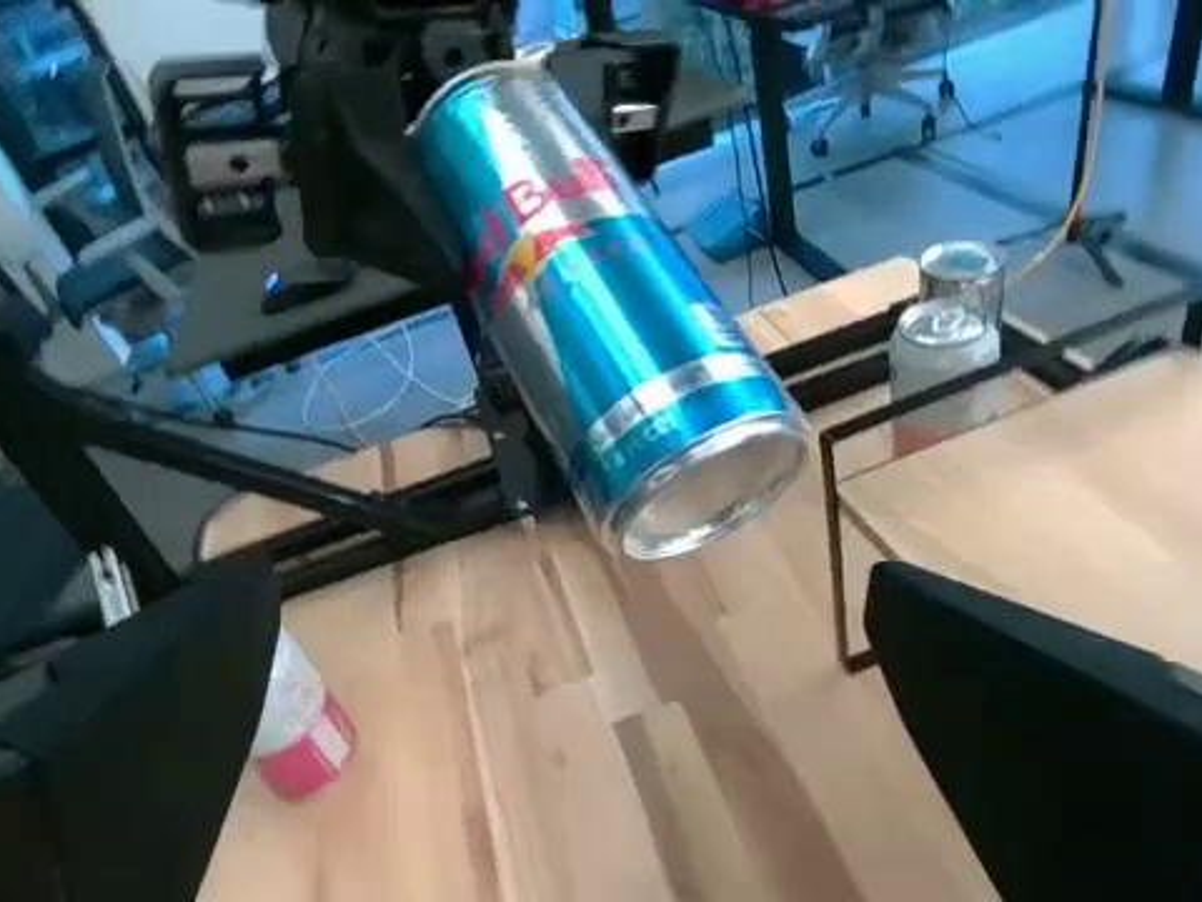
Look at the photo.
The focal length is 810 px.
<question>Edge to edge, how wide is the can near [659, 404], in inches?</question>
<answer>about 1.9 inches</answer>
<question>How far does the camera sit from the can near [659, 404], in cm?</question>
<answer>about 16.6 centimetres</answer>
